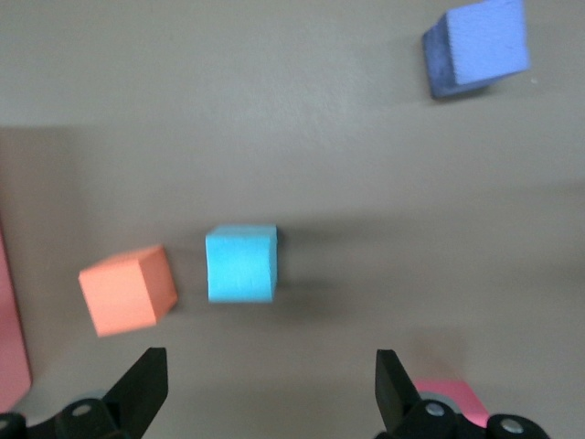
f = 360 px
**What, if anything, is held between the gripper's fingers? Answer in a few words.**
Nothing, it's empty.

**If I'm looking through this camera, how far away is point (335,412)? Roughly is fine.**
16 inches

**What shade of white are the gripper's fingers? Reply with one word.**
Black

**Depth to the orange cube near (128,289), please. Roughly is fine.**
13 inches

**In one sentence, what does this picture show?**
A robot gripper's two black fingers are seen above a plain grey surface with several colored foam-like blocks scattered on it.

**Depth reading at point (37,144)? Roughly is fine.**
14 inches

